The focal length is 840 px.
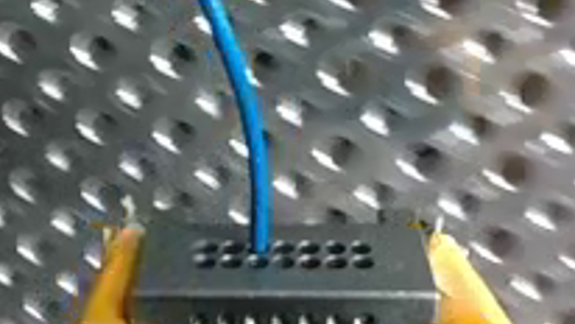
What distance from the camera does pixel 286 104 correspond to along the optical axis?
19.7cm

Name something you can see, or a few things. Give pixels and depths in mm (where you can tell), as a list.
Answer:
- blue cable [213,20]
- connector [286,263]: 129 mm

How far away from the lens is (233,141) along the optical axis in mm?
203

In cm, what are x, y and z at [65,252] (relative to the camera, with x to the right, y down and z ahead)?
(-6.0, 2.5, 22.9)

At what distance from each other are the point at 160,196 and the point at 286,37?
5.6cm

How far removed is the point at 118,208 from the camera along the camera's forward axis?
0.716 feet

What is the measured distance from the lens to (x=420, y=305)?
0.12 m

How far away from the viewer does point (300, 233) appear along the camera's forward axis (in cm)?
13.5

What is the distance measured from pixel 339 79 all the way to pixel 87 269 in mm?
91

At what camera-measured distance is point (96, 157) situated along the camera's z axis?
0.698 feet

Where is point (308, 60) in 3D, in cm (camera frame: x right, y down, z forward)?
(0.5, -2.3, 19.0)

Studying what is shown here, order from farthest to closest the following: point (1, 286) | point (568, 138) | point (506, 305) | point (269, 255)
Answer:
point (1, 286), point (506, 305), point (568, 138), point (269, 255)

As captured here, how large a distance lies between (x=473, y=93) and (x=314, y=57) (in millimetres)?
36

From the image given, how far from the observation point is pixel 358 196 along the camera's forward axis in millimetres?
204

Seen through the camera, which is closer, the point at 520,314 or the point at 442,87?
the point at 442,87

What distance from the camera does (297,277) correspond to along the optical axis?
4.89 inches

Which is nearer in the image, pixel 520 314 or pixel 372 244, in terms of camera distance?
pixel 372 244

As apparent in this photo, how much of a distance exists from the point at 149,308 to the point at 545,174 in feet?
0.35
